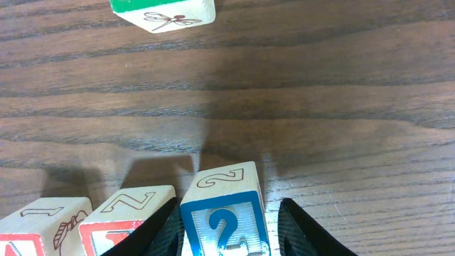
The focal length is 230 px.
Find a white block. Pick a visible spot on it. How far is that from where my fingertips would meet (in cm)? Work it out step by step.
Where the fingertips would meet: pixel (227, 210), depth ≈ 9.5 cm
White block: pixel (165, 15), depth ≈ 8.0 cm
Forward = object depth − fingertip depth = 8.0 − 9.5 = -1.5 cm
Right of the fingertips ≈ -2.2 cm
Down from the fingertips ≈ -7.3 cm
Distance = √(forward² + right² + down²) = √((-1.5)² + (-2.2)² + (-7.3)²) = 7.8 cm
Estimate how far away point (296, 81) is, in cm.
10.1
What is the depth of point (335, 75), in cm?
9.9
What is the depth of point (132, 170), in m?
0.116
